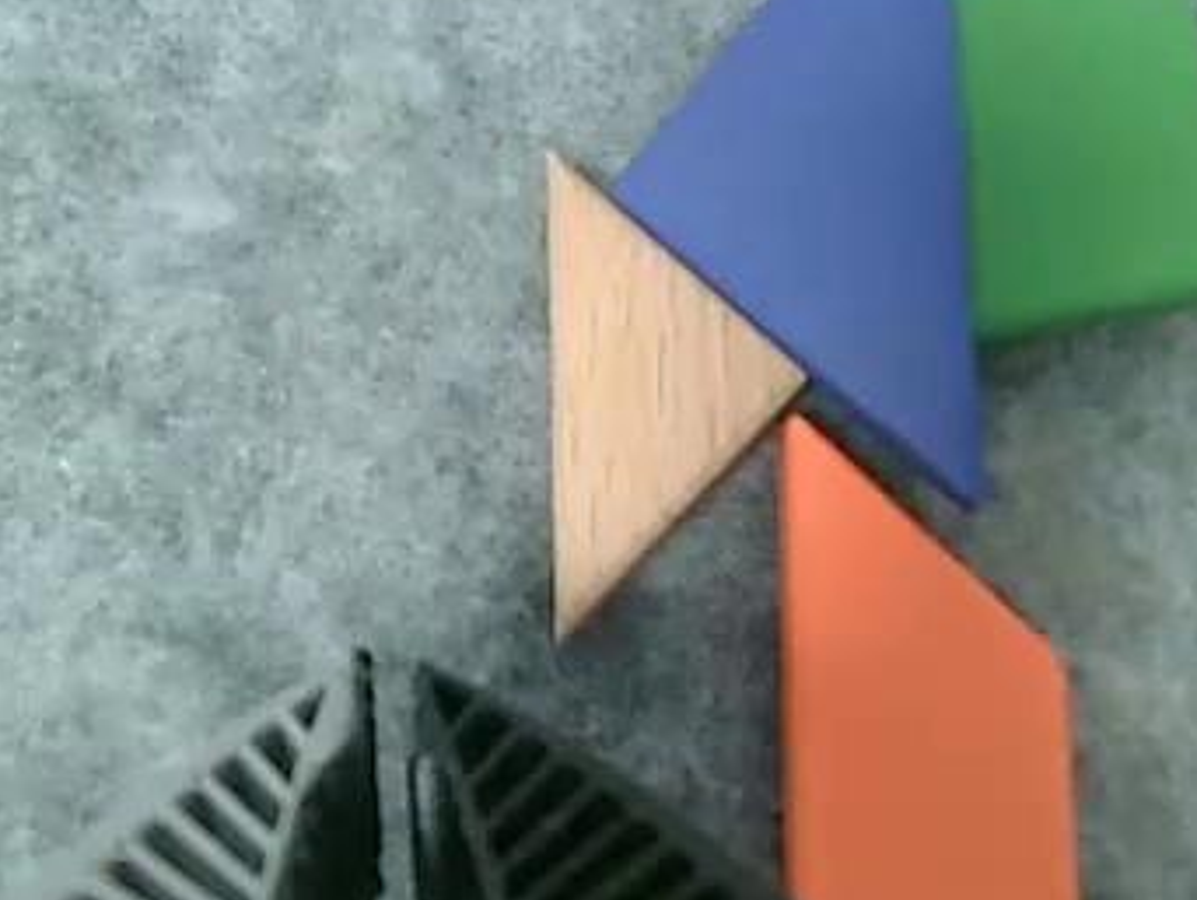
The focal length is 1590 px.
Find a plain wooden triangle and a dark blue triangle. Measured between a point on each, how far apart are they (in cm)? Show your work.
Plain wooden triangle: at (652, 383), depth ≈ 13.5 cm
Dark blue triangle: at (845, 155), depth ≈ 13.6 cm
Offset across the image ≈ 2.5 cm
Depth offset = 13.6 − 13.5 = 0.1 cm
Distance = √(offset across the image² + depth offset²) = √(2.5² + 0.1²) = 2.5 cm
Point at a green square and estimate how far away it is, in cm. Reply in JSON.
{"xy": [1104, 148], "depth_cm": 14.3}
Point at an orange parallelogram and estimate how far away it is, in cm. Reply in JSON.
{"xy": [932, 772], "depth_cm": 12.8}
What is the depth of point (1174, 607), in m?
0.145
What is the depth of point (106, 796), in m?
0.137
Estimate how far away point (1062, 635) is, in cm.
14.3
